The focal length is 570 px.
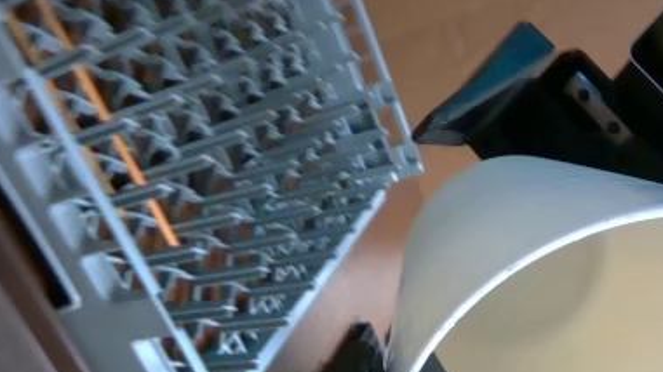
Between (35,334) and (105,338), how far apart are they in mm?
45

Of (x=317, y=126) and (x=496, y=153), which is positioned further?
(x=317, y=126)

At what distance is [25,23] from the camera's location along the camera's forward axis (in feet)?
1.44

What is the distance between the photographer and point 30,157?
370 millimetres

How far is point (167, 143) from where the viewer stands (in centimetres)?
52.7

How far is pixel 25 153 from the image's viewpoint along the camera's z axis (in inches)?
14.51

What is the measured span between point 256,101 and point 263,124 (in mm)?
29

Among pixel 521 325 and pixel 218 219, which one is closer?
pixel 521 325

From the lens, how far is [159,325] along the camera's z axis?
15.47 inches

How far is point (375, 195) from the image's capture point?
0.75m

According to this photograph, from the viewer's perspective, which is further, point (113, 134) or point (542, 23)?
point (542, 23)

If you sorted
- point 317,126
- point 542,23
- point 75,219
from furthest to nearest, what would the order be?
point 542,23
point 317,126
point 75,219

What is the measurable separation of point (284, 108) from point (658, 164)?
1.658 feet

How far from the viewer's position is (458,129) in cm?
23.0

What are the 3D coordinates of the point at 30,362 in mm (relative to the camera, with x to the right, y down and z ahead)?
(-205, 121, 407)

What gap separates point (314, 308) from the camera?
0.70 metres

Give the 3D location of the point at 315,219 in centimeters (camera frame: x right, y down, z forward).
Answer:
(-1.7, 4.1, 70.4)

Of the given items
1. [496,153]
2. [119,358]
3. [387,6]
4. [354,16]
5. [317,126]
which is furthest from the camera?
[387,6]

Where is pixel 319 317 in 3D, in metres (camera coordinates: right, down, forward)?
(-0.013, 0.163, 0.711)

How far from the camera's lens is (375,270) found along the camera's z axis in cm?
85.0

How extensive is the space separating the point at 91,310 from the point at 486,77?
32.1 centimetres

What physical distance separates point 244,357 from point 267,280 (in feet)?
0.44
